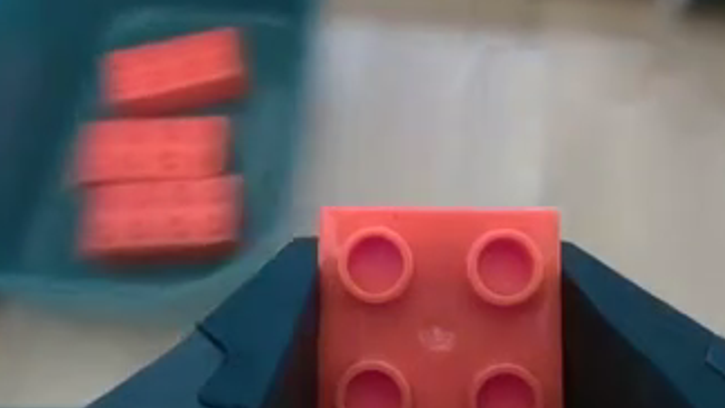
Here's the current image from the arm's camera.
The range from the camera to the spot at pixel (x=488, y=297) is 9.2 centimeters.
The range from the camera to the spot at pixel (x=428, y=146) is 36.1 centimeters.
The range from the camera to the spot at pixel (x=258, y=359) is 7.0 centimeters.
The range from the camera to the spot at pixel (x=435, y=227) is 9.6 centimeters.
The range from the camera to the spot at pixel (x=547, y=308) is 9.3 centimeters.
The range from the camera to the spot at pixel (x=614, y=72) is 37.3 centimeters.
